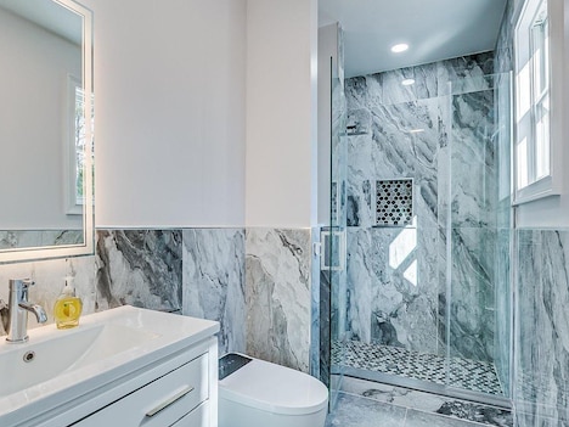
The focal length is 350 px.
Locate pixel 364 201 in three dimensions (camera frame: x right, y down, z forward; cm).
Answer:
(75, -11, 334)

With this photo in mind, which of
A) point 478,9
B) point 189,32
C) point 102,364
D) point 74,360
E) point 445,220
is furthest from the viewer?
point 445,220

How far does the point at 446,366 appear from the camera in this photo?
2.73 meters

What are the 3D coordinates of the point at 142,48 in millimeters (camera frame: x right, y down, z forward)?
(-605, -701, 1462)

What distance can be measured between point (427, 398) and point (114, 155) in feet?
7.84

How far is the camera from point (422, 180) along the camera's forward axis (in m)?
3.12

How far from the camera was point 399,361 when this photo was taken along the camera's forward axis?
2843 mm

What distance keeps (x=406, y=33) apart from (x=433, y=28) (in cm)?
18

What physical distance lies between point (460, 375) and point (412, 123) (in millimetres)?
2070

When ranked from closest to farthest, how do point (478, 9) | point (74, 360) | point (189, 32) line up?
1. point (74, 360)
2. point (189, 32)
3. point (478, 9)

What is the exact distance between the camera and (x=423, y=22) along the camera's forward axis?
2.52 metres

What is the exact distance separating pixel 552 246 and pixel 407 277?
196 centimetres

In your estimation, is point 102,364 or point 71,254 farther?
point 71,254

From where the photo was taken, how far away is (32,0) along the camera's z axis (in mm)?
1068

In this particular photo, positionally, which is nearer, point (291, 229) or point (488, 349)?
point (291, 229)

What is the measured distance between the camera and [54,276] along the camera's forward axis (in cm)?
109

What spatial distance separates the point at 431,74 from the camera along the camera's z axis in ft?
10.4

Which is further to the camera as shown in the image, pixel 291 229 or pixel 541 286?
pixel 291 229

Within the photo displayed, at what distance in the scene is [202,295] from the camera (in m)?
1.73

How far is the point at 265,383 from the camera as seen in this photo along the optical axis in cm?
153

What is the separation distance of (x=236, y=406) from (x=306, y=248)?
0.88m

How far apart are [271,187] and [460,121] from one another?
184 cm

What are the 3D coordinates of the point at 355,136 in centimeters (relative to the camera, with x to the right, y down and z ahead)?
(67, -73, 336)
